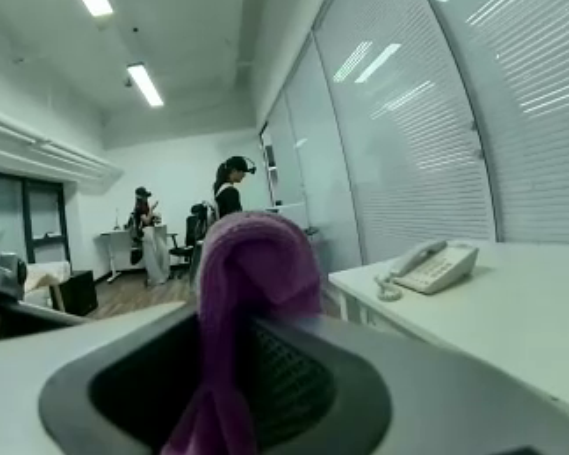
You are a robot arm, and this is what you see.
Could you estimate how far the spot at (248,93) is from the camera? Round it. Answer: 4.8 m.
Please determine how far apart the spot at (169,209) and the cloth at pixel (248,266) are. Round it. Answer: 5.0 m.
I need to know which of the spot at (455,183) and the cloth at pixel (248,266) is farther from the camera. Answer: The spot at (455,183).
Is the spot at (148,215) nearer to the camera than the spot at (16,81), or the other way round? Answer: The spot at (16,81).
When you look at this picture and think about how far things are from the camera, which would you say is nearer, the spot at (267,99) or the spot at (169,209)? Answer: The spot at (267,99).
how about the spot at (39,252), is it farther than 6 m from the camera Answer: Nope.
